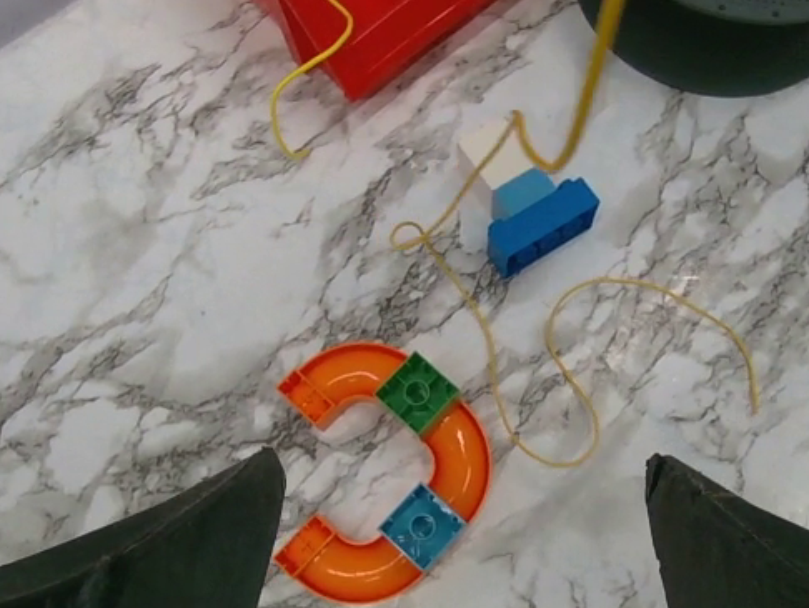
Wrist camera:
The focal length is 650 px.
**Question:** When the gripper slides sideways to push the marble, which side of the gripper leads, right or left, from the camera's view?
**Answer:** left

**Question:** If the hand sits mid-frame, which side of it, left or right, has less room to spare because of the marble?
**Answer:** left

